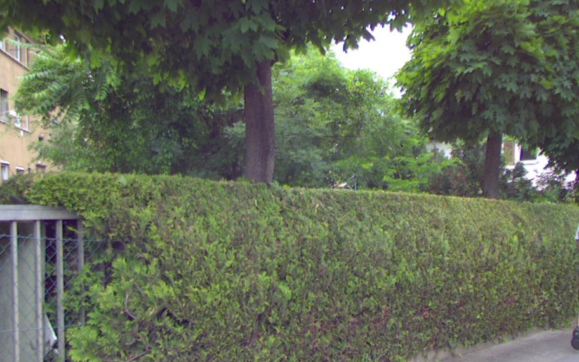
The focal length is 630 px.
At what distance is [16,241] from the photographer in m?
3.28

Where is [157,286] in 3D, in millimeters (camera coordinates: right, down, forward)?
(-789, 601, 3664)

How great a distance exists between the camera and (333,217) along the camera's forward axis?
16.6ft

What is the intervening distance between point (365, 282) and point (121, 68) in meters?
2.63

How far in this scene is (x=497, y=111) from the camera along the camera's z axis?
7477mm

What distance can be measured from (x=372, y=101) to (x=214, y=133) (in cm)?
338

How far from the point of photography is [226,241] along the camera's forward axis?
4080 millimetres

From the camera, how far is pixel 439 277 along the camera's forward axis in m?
6.11

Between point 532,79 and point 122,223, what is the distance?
5.35 metres

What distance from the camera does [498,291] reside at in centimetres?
703

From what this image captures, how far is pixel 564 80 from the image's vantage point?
7344 mm

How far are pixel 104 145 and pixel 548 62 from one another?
8.79 metres

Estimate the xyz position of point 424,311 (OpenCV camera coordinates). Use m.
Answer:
(1.26, 1.19, 6.06)

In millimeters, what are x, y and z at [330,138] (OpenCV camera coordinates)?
(882, -890, 14260)

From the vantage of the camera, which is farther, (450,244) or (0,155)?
(0,155)

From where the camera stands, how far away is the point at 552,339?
7791 millimetres

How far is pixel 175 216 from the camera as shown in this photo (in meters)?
3.84

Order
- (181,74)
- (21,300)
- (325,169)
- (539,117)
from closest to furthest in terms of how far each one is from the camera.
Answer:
(21,300) → (181,74) → (539,117) → (325,169)

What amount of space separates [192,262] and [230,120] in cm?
986

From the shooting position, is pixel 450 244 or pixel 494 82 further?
pixel 494 82

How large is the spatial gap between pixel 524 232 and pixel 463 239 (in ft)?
4.63

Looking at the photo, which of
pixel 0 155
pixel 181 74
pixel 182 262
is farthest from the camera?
pixel 0 155

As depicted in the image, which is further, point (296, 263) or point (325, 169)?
point (325, 169)
